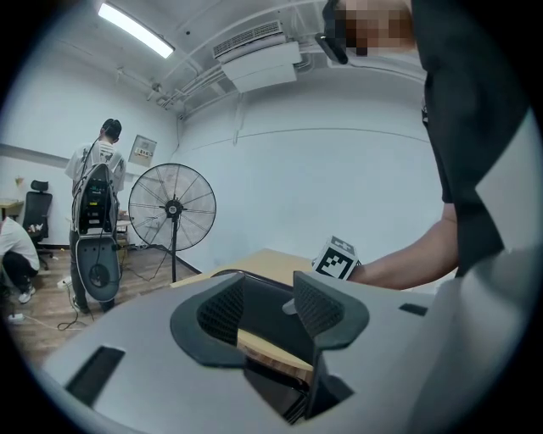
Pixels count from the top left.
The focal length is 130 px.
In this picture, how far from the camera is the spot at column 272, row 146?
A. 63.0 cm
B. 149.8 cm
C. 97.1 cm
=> B
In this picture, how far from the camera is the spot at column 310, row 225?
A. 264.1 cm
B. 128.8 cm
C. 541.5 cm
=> B
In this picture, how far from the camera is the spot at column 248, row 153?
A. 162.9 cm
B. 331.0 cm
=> A
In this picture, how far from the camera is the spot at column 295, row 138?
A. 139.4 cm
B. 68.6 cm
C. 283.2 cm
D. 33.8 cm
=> A
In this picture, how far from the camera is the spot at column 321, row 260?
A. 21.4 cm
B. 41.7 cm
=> A
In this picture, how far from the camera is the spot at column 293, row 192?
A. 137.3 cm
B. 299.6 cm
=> A
